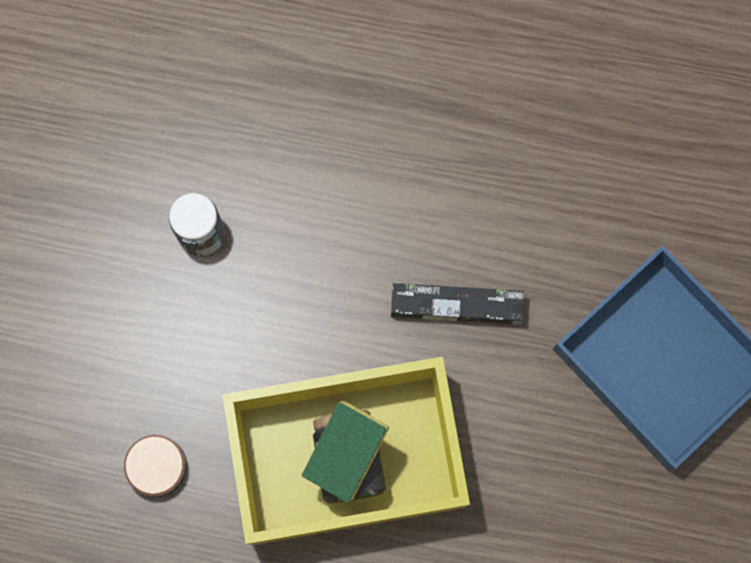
Query: Between the box at 457,303 and the sponge at 344,451, which object is physically bigger?
Result: box
Query: What gripper opening do I need for the sponge at 344,451, in metres?
Result: 0.08
Query: Check whether the width of the box at 457,303 is under 0.02 m.
Result: no
